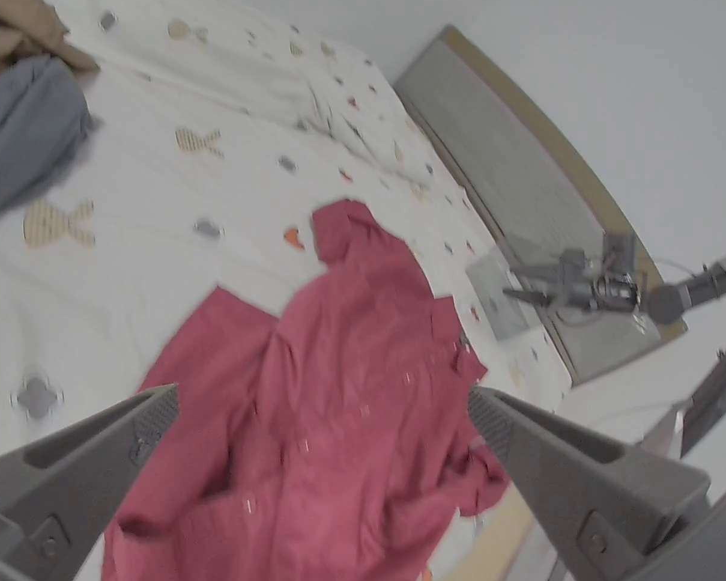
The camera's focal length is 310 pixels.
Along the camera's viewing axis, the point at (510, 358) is 75 cm out.
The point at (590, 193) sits 92 cm from the camera.
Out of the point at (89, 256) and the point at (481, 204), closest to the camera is the point at (89, 256).
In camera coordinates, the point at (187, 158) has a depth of 38 cm.
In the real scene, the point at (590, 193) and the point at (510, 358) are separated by 65 cm, point to point.
